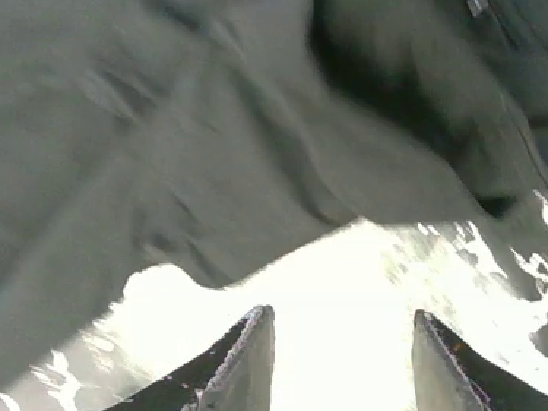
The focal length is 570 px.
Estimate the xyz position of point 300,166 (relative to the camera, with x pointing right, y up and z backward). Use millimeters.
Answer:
(14, 20, -296)

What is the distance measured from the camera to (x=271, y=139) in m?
0.298

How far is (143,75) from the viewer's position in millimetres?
314

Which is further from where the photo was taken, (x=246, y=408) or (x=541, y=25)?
(x=541, y=25)

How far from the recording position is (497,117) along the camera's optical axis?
0.848 feet

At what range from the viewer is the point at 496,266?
0.274m

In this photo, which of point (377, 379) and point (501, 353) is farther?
point (377, 379)

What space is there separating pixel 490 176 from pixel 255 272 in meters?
0.136

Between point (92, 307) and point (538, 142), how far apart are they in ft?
0.894

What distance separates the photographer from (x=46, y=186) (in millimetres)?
352

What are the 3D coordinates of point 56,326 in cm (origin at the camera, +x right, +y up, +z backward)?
(-13.7, -7.7, -37.6)

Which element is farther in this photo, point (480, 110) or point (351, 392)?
point (351, 392)

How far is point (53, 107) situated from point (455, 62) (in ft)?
0.714

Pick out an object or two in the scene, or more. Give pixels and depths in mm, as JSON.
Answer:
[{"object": "black t-shirt", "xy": [136, 98], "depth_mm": 318}]

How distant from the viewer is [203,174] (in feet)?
1.036

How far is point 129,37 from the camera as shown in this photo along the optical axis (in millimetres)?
311

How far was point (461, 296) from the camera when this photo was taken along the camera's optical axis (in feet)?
0.930

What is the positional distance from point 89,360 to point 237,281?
0.401 feet
